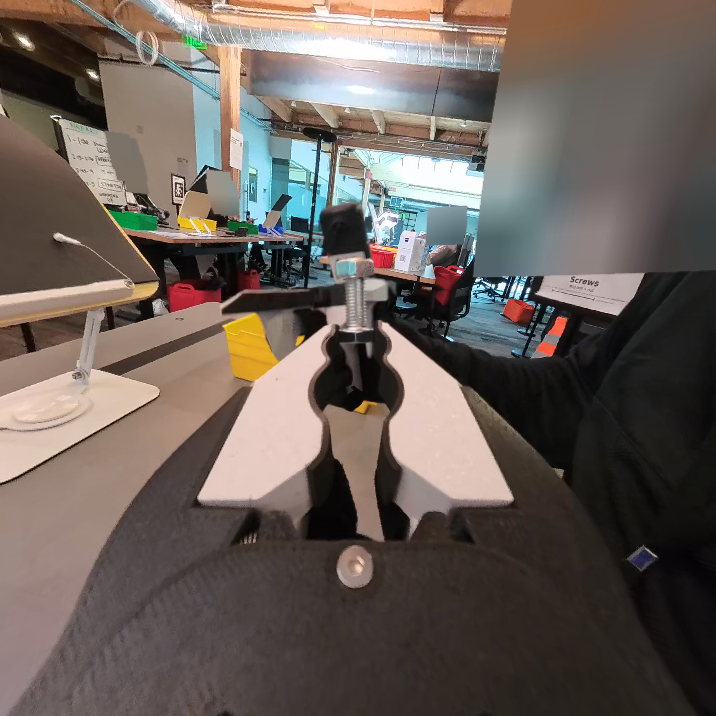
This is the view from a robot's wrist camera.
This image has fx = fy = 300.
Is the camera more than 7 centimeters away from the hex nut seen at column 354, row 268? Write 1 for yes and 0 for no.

1

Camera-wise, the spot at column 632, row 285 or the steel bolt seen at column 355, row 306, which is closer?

the steel bolt seen at column 355, row 306

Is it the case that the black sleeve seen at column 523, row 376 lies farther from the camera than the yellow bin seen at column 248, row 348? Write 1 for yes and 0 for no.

0

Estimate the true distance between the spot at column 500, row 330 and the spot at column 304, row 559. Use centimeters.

451.2 centimeters

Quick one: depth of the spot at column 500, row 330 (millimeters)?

4099 millimeters

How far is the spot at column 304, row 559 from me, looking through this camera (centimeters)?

5.0 centimeters

